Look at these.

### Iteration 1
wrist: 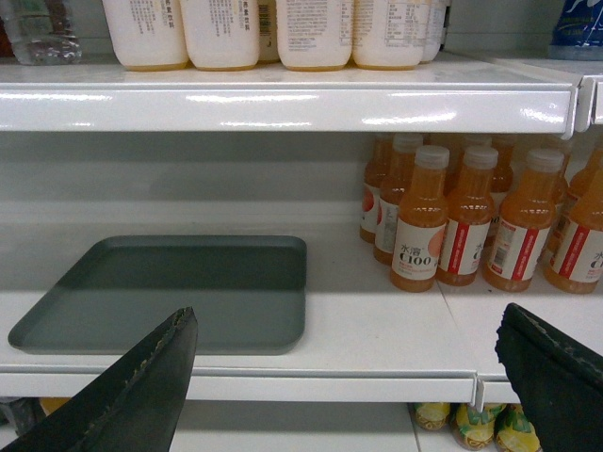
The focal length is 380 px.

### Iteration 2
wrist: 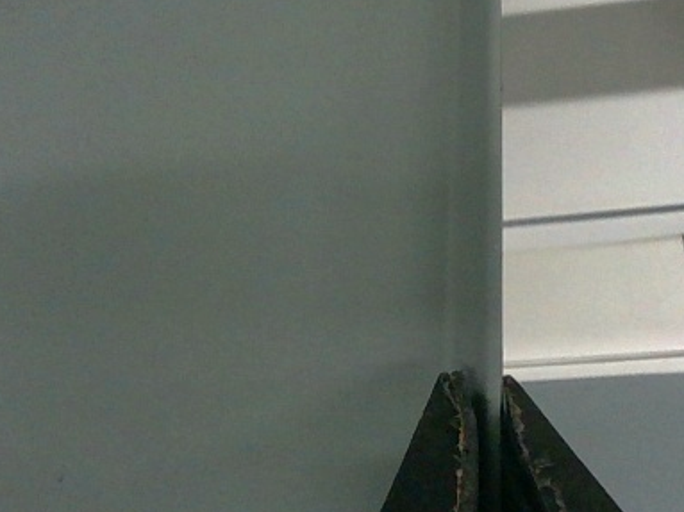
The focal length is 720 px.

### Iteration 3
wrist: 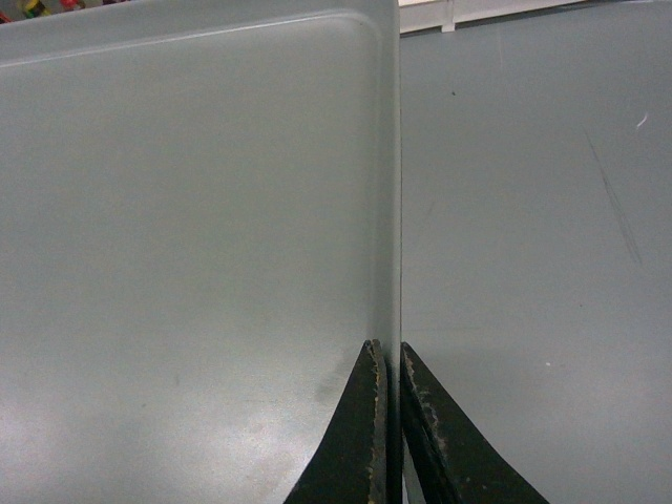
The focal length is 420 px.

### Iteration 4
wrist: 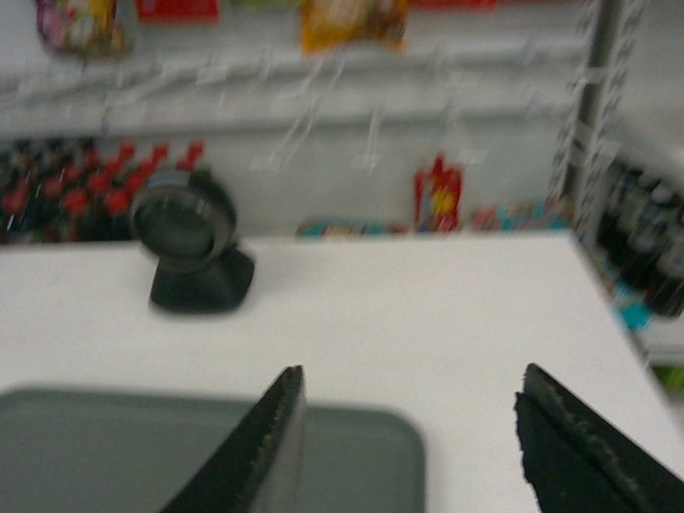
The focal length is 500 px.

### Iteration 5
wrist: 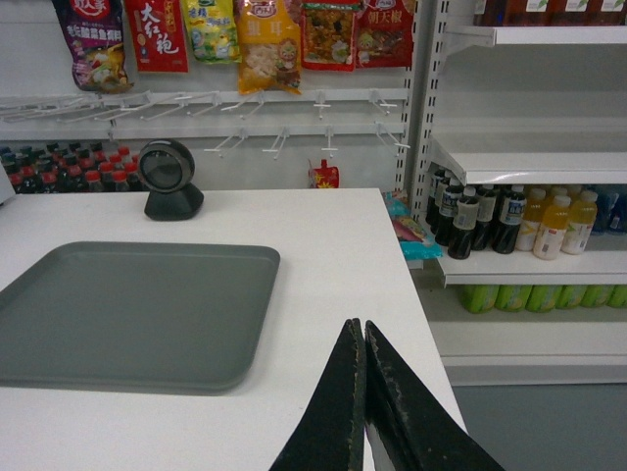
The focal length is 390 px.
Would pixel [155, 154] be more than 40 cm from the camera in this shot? Yes.
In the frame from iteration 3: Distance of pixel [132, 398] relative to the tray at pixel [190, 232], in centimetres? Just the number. 5.4
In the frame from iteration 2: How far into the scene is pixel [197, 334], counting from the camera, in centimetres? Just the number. 12.6
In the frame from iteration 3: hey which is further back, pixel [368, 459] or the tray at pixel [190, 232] tray at pixel [190, 232]
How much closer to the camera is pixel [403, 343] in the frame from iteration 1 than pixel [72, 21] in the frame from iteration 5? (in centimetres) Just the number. 54.8
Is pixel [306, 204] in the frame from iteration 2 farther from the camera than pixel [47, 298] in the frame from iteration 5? No.
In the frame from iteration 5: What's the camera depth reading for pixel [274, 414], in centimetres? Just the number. 35.6
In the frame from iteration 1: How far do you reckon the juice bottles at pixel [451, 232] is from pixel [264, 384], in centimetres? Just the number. 30.3
